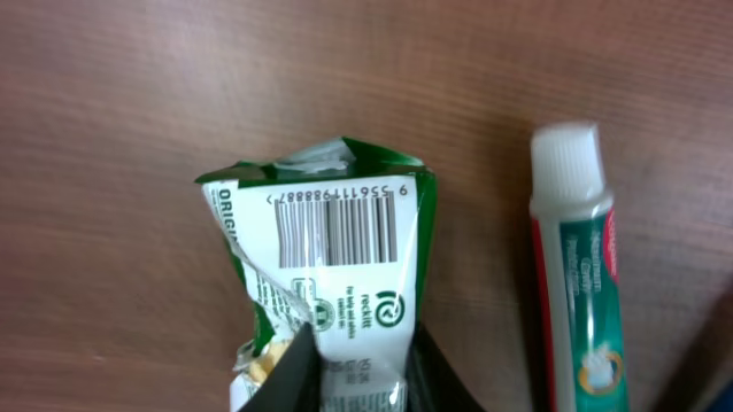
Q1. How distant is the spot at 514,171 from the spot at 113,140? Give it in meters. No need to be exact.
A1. 0.13 m

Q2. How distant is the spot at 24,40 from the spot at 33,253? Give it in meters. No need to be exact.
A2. 0.07 m

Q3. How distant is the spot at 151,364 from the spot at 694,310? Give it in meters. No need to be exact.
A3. 0.20 m

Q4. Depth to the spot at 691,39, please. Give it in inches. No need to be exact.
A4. 4 in

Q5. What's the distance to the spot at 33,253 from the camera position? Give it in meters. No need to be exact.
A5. 0.13 m

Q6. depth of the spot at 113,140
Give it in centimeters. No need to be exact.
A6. 12 cm

